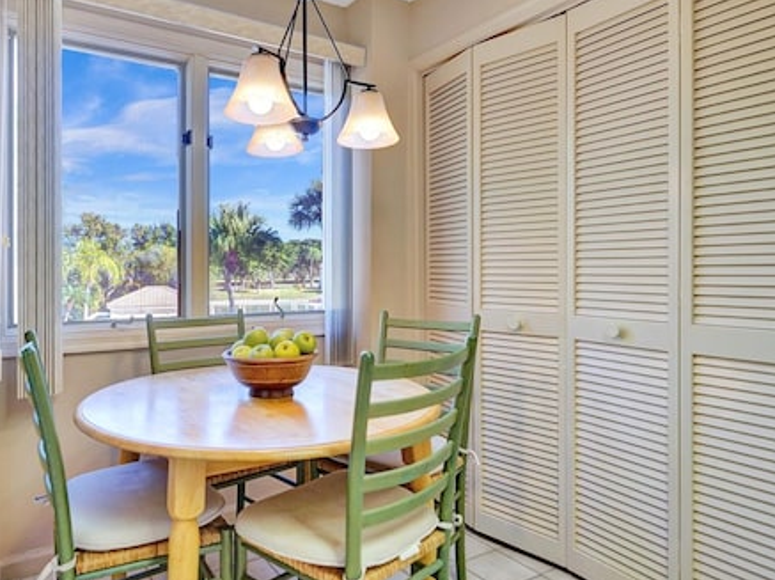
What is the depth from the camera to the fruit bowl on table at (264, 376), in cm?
166.6
